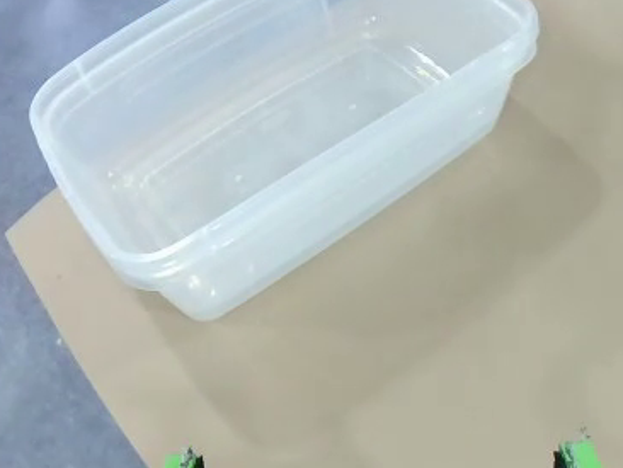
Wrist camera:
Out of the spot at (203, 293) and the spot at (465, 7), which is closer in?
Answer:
The spot at (203, 293).
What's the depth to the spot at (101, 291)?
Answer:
459 mm.
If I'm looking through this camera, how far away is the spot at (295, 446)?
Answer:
375 mm.
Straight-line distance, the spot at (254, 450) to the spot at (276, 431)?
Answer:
19 mm.
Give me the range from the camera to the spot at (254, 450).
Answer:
377 mm.
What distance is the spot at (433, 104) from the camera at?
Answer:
371 mm.
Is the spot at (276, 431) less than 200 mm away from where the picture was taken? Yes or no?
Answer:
No.
